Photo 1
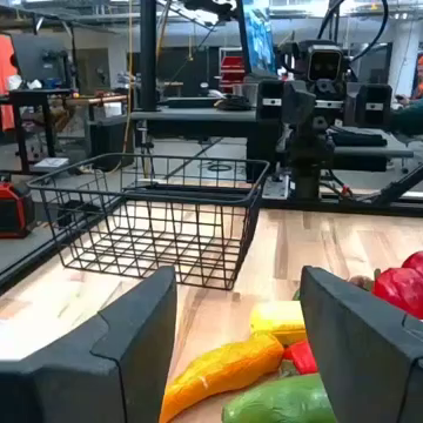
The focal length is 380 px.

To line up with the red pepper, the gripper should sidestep right.
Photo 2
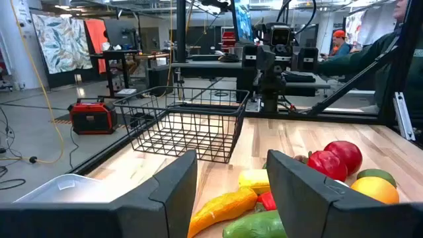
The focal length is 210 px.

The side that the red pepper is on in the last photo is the right.
